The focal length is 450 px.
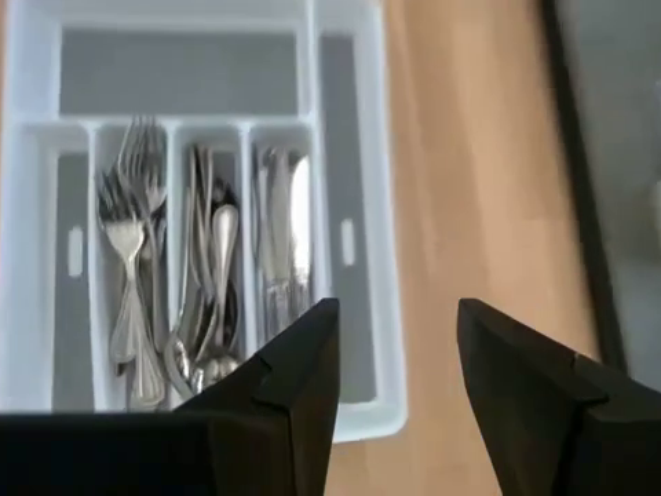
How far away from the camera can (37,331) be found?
0.375 m

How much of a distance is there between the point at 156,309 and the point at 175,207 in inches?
3.28

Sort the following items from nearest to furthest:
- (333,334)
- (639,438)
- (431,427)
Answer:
(639,438) < (333,334) < (431,427)

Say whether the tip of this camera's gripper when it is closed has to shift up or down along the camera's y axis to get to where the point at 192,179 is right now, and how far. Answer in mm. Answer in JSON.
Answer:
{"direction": "up", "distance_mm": 76}

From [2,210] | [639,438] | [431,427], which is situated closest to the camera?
[639,438]

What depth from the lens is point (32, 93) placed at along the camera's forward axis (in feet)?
1.267

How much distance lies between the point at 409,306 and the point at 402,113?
0.618 feet

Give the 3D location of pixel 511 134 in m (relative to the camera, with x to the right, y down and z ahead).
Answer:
(0.184, -0.116, 0.445)

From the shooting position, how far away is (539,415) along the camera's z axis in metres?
0.067

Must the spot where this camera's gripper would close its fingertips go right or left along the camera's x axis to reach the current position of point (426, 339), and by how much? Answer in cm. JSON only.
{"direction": "right", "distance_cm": 7.3}

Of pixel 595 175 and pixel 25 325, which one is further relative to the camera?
pixel 595 175

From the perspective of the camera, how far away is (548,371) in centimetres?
6.7

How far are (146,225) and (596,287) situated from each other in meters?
0.417

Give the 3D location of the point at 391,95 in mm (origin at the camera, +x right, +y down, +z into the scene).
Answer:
(61, -150, 439)

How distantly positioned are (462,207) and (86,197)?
13.41 inches

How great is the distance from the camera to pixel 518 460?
7.5 cm

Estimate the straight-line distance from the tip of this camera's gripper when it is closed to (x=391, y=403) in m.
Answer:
0.285

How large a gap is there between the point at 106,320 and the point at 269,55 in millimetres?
276

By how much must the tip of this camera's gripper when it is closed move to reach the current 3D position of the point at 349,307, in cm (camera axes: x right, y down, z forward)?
(0.0, 3.6, 30.0)

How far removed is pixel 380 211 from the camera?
392 millimetres

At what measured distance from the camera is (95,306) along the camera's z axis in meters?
0.359

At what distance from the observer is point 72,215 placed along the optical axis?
0.394m

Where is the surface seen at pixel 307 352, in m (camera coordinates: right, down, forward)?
(-0.004, 0.018, 0.076)

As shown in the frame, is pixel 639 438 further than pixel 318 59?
No

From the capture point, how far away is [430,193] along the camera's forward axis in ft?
1.415

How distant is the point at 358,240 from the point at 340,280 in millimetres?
40
